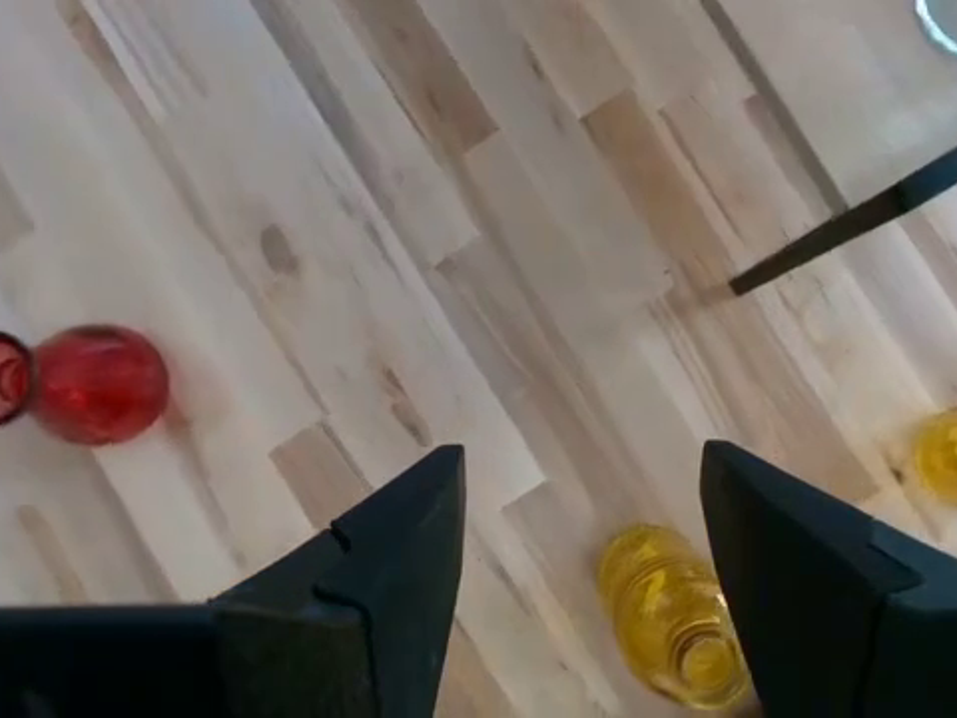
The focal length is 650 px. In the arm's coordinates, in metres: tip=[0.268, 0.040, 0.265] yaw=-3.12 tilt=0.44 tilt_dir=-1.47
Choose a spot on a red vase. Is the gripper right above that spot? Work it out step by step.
Red vase: pixel (88, 381)
Spot straight below the gripper: (561, 426)
Error right in the picture: about -0.241 m
Error up in the picture: about 0.024 m
Picture right, in the arm's axes = (cos(yaw), sin(yaw)) = (cos(-3.12), sin(-3.12)) = (-1.000, -0.022)
Picture up, in the arm's axes = (-sin(yaw), cos(yaw)) = (0.022, -1.000)
Move = error right * picture right + error up * picture up = -0.241 * (-1.000, -0.022) + 0.024 * (0.022, -1.000) = (0.242, -0.019) m
New position = tip + move = (0.268, 0.040) + (0.242, -0.019) = (0.510, 0.021) m
Distance to move = sqrt(0.242^2 + (-0.019)^2) = 0.243 m
Lined up (within 0.02 m)? 0.243 >= 0.02, so no
